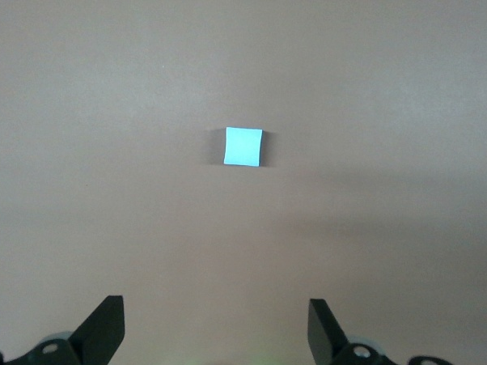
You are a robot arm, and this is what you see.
lateral correction for the blue block = right
remaining TCP advance to the blue block = 36.7 cm
the blue block height off gripper centerline, wrist view = up 12.4 cm
